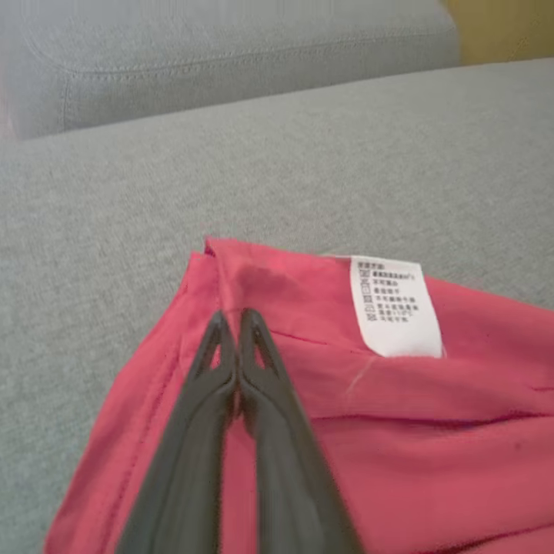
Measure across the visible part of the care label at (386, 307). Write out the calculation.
Actual span ≈ 2.8 cm
Opposite edges: (356, 314), (430, 299)
Span in the image = √((430 − 356)² + (314 − 299)²) = 76 px
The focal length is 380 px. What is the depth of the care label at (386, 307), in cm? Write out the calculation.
Distance = focal length × actual span ÷ span in the image = 380 × 2.8 ÷ 76 = 14.0 cm
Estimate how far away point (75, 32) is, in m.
0.344
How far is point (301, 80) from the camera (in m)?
0.424
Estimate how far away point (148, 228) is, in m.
0.183
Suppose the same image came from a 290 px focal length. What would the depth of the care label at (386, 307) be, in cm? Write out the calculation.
Distance = focal length × actual span ÷ span in the image = 290 × 2.8 ÷ 76 = 10.7 cm
